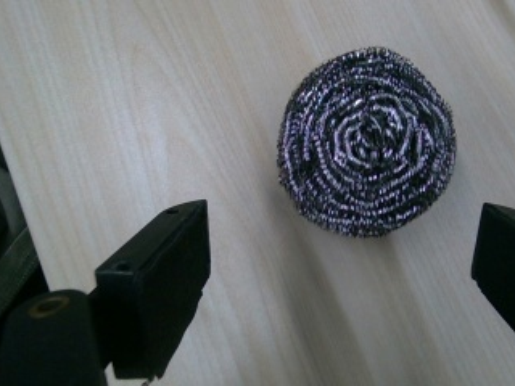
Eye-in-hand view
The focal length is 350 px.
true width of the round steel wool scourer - 5.7 cm
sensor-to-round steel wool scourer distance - 10.7 cm
